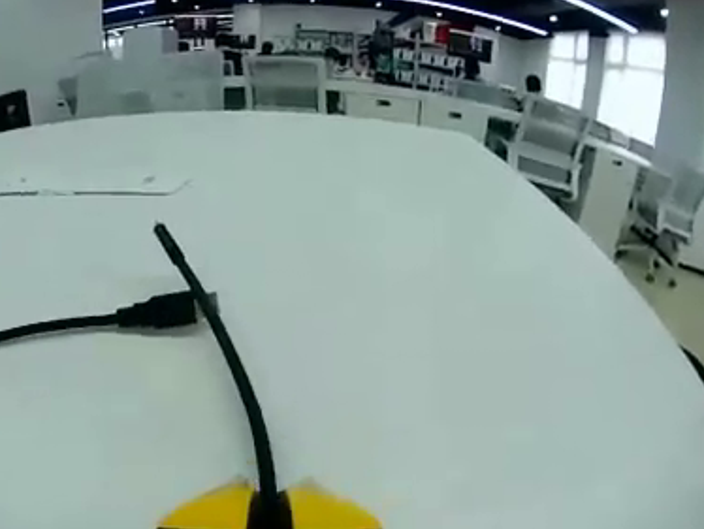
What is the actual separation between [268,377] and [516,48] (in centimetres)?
739.3

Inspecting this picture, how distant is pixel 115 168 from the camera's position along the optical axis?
16.14 inches

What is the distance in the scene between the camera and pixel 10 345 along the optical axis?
14.3cm

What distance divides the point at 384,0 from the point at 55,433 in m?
6.70

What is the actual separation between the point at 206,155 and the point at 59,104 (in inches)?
99.71

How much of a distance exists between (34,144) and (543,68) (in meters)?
6.98

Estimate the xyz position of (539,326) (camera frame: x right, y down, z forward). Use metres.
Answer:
(0.117, 0.035, 0.224)

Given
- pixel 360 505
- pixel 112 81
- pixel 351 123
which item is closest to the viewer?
pixel 360 505

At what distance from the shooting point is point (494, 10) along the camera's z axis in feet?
17.61

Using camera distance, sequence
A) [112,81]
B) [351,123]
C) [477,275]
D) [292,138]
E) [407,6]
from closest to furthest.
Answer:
[477,275] → [292,138] → [351,123] → [112,81] → [407,6]

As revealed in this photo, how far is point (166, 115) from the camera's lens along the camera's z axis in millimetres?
804

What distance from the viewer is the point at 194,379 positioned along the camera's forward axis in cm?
15.3

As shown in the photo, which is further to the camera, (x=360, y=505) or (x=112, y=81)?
(x=112, y=81)

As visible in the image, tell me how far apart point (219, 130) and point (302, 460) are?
62.7cm

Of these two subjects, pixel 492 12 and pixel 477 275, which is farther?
pixel 492 12

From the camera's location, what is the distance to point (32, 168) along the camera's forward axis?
42.1 centimetres

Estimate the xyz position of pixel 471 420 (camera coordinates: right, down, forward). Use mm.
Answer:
(53, 64, 155)

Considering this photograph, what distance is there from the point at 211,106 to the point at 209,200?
2.566 ft

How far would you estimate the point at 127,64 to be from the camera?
868mm

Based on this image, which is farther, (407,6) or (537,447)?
(407,6)

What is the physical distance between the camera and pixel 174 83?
923mm

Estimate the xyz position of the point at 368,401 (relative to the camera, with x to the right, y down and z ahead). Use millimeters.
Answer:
(8, 56, 157)

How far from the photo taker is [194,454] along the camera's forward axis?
0.12m
